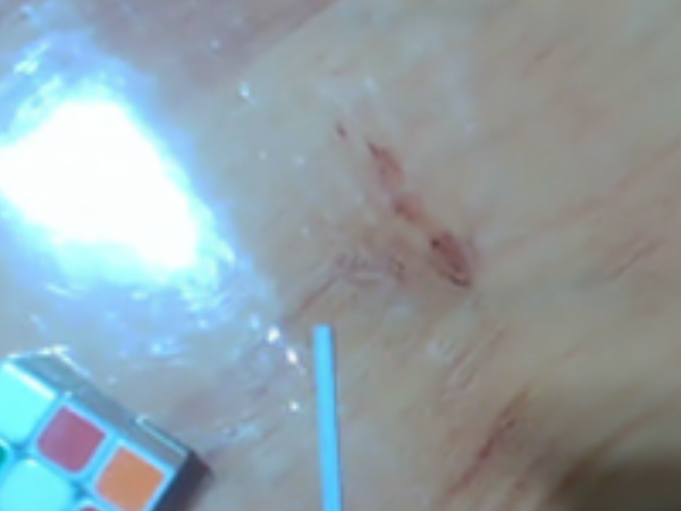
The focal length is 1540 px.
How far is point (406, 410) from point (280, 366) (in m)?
0.040

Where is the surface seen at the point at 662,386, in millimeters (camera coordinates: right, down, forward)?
(97, 40, 463)

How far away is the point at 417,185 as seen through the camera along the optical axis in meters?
0.463

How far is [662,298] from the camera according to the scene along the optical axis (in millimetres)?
464

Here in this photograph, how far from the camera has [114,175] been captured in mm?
461

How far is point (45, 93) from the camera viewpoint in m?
0.461

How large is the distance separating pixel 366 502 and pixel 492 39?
14.3 cm

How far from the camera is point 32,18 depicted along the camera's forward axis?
46.2 cm

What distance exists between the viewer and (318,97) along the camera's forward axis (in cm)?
46.4

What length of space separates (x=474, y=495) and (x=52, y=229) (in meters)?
0.149

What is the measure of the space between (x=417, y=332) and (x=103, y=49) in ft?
0.410

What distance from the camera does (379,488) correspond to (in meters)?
0.459

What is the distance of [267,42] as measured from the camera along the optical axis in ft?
1.523

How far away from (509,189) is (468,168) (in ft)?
0.045

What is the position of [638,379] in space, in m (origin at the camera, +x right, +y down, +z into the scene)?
(0.090, 0.037, 0.463)

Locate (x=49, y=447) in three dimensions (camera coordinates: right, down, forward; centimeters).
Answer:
(-7.6, 5.0, 40.1)

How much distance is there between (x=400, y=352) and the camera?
0.461 m
